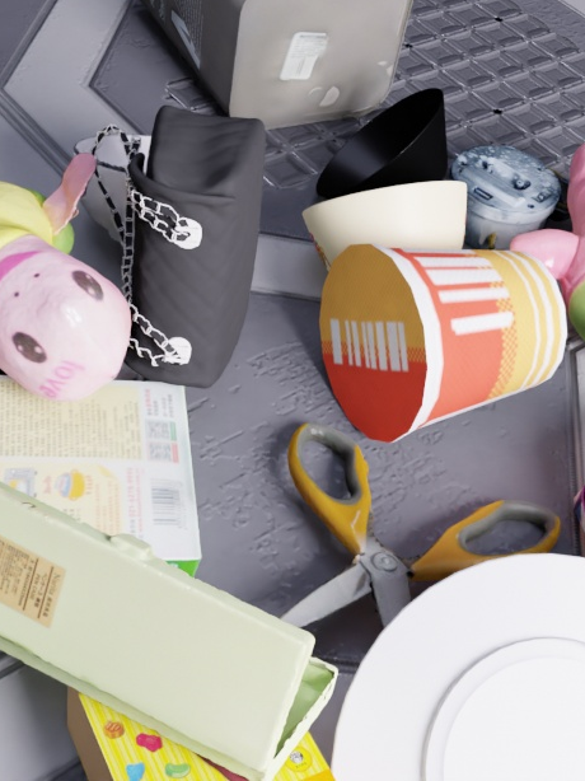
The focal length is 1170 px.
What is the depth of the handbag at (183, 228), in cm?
71.7
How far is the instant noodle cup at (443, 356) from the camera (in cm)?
75.8
